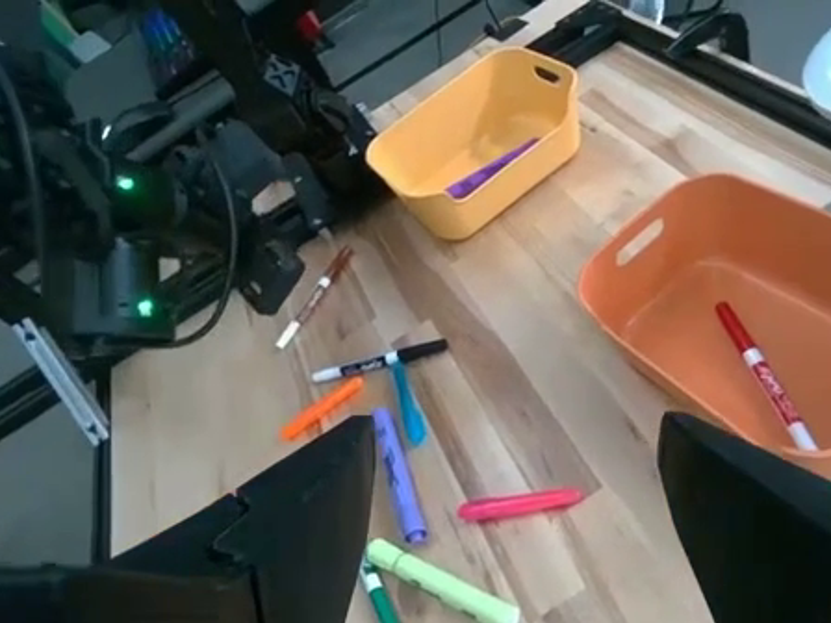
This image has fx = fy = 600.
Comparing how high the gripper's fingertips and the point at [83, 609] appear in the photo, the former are higher.
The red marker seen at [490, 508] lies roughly 12.8 inches from the fingertips.
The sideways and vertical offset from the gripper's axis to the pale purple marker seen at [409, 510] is 2.1 inches to the left and 8.5 inches down.
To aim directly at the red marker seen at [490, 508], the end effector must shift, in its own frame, down.
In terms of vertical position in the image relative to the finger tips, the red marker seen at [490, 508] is further down.
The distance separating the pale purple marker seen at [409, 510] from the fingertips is 13.7 inches.
